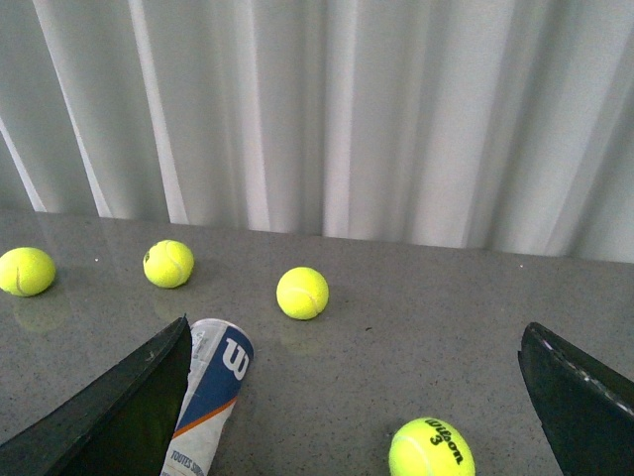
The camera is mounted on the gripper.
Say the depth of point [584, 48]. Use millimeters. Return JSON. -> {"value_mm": 513}
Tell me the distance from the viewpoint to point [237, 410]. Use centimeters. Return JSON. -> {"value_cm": 40.6}
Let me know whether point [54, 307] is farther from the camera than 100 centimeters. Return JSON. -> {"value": false}
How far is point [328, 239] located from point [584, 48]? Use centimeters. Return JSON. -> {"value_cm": 45.7}
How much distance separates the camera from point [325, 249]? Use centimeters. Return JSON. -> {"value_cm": 67.8}
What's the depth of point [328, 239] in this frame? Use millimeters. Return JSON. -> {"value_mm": 705}
